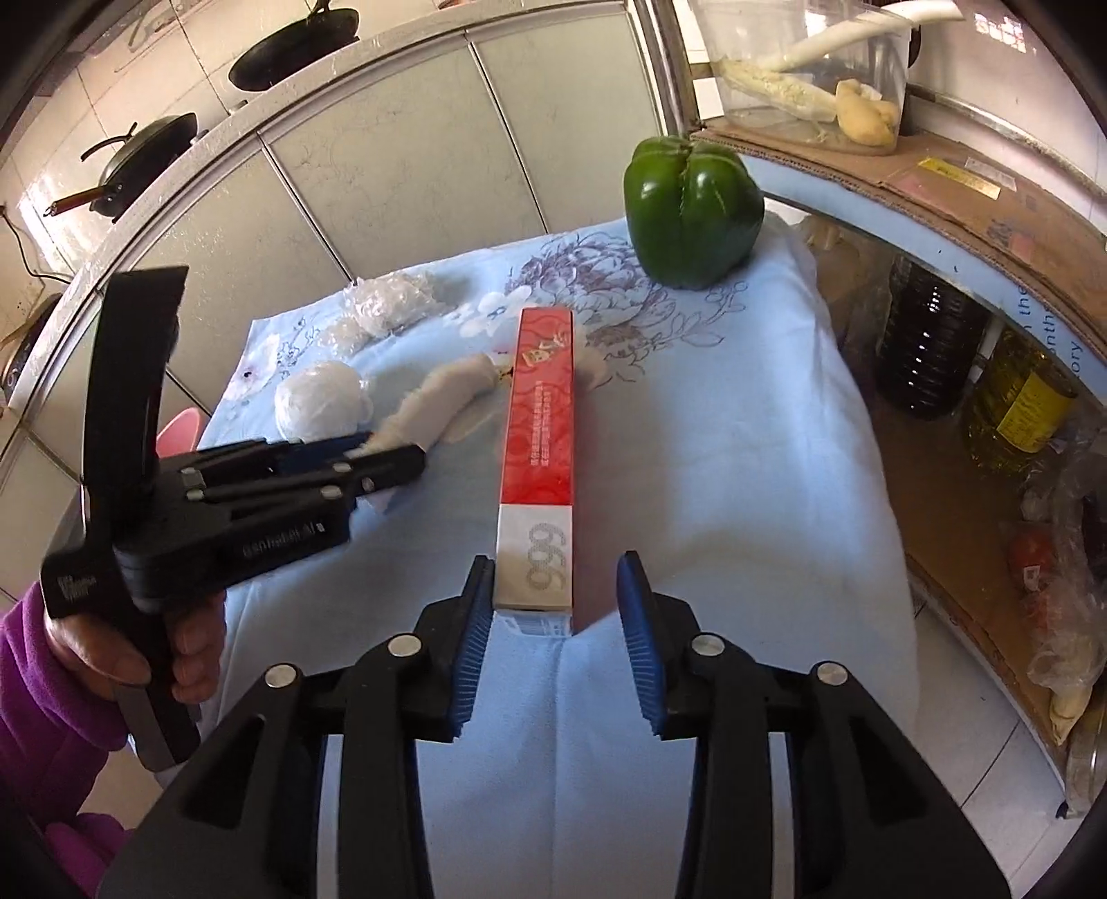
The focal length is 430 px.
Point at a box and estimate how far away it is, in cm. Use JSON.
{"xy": [532, 597], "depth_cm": 11.8}
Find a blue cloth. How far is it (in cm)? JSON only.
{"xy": [728, 457], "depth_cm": 16.5}
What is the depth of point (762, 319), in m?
0.199
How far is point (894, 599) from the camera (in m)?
0.108
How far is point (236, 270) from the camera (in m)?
0.528
